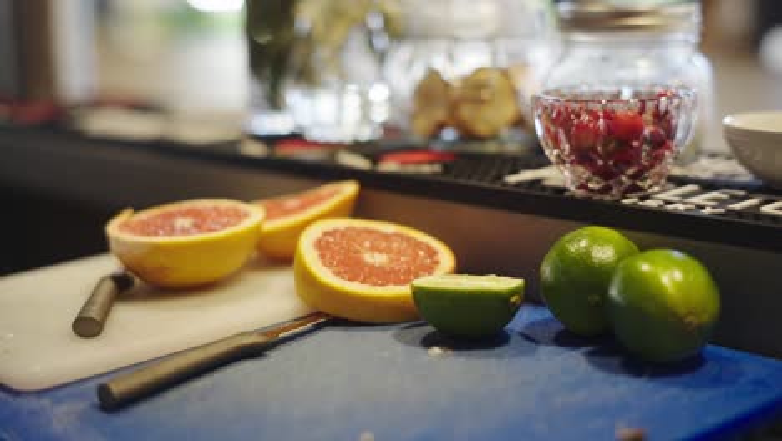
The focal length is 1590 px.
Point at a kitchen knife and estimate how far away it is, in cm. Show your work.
Pixel: (201, 361)
Opposite edges: (97, 396), (330, 316)
Apparent span = sqrt((330 - 97)^2 + (396 - 316)^2) = 246 px
True span: about 13.2 cm
Depth = focal length * true span / apparent span = 1590 * 13.2 / 246 = 85.3 cm
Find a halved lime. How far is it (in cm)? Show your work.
Pixel: (468, 303)
Opposite edges: (413, 299), (520, 303)
Apparent span = sqrt((520 - 413)^2 + (303 - 299)^2) = 107 px
True span: about 6.0 cm
Depth = focal length * true span / apparent span = 1590 * 6.0 / 107 = 89.2 cm
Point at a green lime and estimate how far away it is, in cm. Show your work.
Pixel: (662, 304)
Opposite edges: (632, 256), (695, 353)
Apparent span = sqrt((695 - 632)^2 + (353 - 256)^2) = 116 px
True span: about 6.1 cm
Depth = focal length * true span / apparent span = 1590 * 6.1 / 116 = 83.6 cm
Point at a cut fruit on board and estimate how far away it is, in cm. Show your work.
Pixel: (366, 268)
Opposite edges: (294, 269), (455, 266)
Apparent span = sqrt((455 - 294)^2 + (269 - 266)^2) = 161 px
True span: about 9.8 cm
Depth = focal length * true span / apparent span = 1590 * 9.8 / 161 = 96.8 cm
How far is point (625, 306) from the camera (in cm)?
84.6
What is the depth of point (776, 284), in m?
0.864
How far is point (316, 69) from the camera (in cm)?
128.2
